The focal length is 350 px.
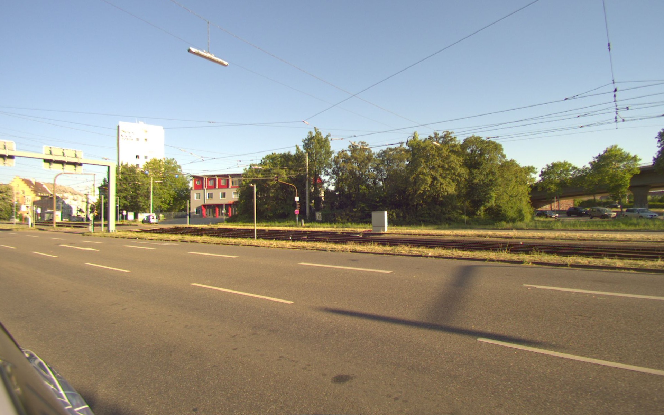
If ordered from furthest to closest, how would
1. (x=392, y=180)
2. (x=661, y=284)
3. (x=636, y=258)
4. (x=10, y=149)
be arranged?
(x=392, y=180) > (x=10, y=149) > (x=636, y=258) > (x=661, y=284)

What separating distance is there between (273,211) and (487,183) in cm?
3193

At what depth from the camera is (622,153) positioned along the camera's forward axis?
68.1m

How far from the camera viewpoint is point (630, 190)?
6802cm

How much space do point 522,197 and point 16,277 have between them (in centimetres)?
5197

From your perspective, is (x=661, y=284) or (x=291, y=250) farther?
(x=291, y=250)

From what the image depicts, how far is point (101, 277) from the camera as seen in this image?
8.50m

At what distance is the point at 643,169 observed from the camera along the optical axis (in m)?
77.7

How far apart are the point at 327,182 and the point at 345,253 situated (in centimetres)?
3858

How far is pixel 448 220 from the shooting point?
4250 cm

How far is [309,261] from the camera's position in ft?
35.3

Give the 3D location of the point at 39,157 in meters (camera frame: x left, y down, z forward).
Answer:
(21.29, -3.52, 25.56)

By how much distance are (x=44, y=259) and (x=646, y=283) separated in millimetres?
17136

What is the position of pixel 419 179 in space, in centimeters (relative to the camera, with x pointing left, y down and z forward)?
(-1090, -304, 4063)

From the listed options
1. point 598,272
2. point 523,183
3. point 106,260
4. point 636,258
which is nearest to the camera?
point 598,272

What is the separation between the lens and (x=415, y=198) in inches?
1638

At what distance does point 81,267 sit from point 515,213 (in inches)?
1761

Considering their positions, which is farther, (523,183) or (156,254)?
(523,183)

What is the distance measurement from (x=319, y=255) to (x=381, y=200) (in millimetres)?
33592

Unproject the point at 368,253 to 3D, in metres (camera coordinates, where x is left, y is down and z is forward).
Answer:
(-1.57, 1.71, 12.88)

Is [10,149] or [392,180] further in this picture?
[392,180]

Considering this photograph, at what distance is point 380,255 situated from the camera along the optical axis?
12.5 metres

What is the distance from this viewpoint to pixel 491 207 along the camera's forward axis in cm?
4445
